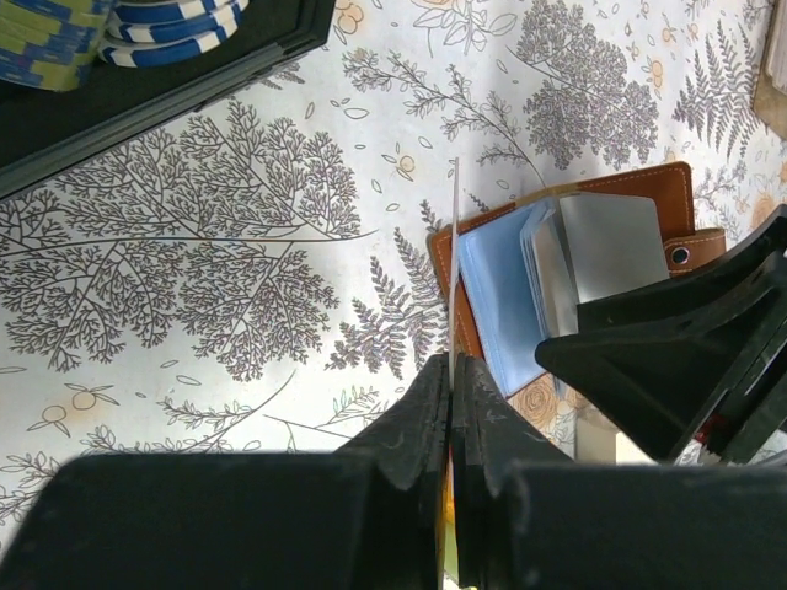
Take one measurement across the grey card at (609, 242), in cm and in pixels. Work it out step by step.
Real size ≈ 4.7 cm
Edge pixels: (570, 250), (659, 232)
Apparent size = √((659 - 570)² + (250 - 232)²) = 91 px
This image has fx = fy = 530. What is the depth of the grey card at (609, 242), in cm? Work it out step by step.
Distance from the camera = focal length · real size / apparent size = 530 · 4.7 / 91 = 27.4 cm
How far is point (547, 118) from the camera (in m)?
0.293
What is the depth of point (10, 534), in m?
0.175
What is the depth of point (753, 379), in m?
0.194
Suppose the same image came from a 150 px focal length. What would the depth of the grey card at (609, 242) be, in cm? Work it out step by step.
Distance from the camera = focal length · real size / apparent size = 150 · 4.7 / 91 = 7.7 cm
